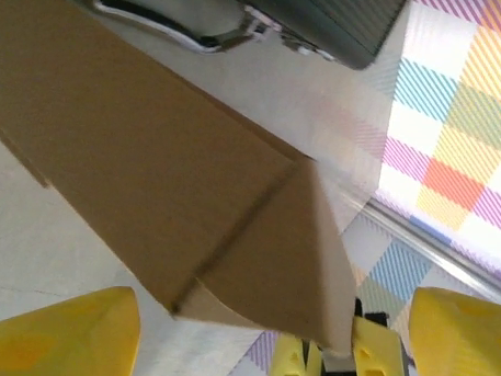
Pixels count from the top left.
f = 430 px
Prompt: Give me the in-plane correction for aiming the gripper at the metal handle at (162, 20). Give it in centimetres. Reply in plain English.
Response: Adjust 5.4 cm left and 3.5 cm up.

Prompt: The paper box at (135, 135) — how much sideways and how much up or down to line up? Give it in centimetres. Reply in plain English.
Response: Move 3.3 cm left and 2.9 cm up.

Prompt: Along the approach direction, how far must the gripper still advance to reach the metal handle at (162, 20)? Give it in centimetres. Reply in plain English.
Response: Approximately 15.2 cm.

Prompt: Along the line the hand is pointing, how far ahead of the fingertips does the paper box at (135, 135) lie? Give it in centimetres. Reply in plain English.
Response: 2.7 cm or so.

